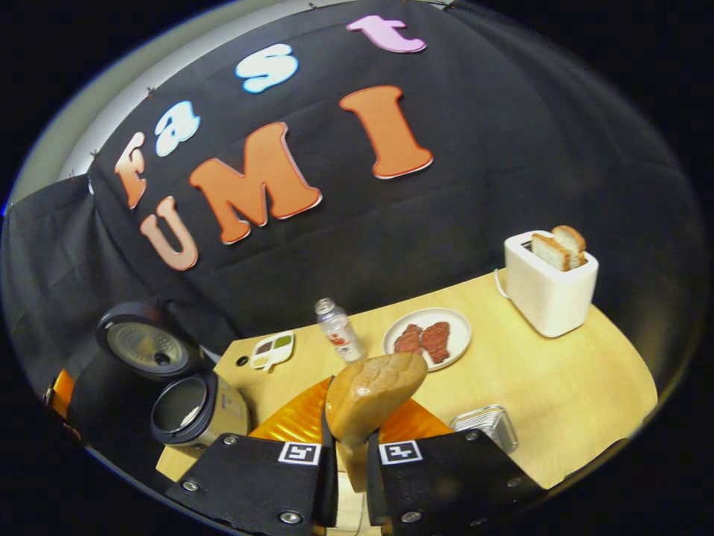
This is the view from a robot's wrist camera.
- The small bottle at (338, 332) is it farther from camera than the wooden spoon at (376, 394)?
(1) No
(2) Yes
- (2)
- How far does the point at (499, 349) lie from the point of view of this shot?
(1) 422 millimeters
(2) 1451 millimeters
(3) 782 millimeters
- (1)
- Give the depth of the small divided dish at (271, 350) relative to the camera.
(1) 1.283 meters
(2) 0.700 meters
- (2)
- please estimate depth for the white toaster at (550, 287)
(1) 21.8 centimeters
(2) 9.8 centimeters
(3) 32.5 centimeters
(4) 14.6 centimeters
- (3)
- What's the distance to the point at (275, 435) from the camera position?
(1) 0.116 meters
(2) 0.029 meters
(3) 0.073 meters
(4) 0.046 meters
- (3)
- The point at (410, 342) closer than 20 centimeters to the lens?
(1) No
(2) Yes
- (1)
